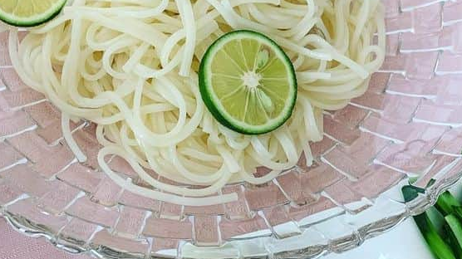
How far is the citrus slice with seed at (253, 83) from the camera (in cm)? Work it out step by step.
Edges: (249, 30), (249, 136)
Real size ≈ 3.9 cm
Apparent size = 136 - 30 = 106 px
Focal length ≈ 940 px
Distance = focal length · real size / apparent size = 940 · 3.9 / 106 = 34.6 cm
